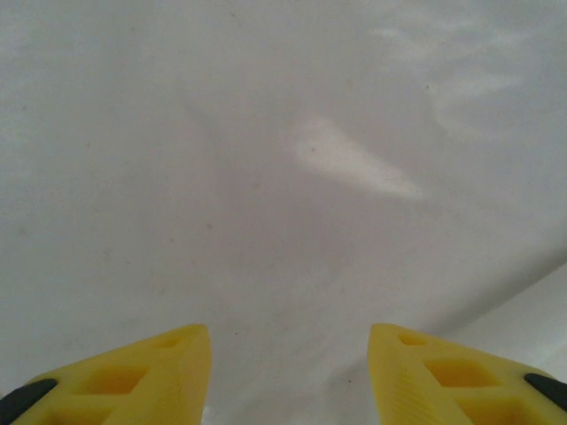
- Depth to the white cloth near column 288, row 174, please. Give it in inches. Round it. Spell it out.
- six inches
